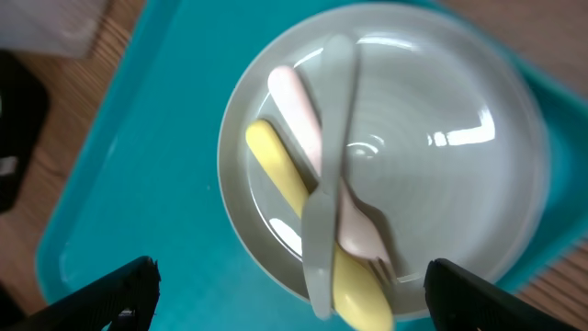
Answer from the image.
The end effector points straight at the pale fork at (299, 109) after shifting 0.4 cm to the right and 2.3 cm up.
For the TCP to aim directly at the grey utensil at (335, 109), the required in-plane correction is 2.7 cm to the right and 2.4 cm up.
The lateral offset of the yellow spoon at (277, 175) from the gripper fingertips is 1.0 cm to the left.
The forward distance from the fingertips along the gripper's axis to the yellow spoon at (277, 175) is 10.6 cm.
Ignoring sideways offset, the pale fork at (299, 109) is ahead of the fingertips along the gripper's pointing direction by 12.0 cm.
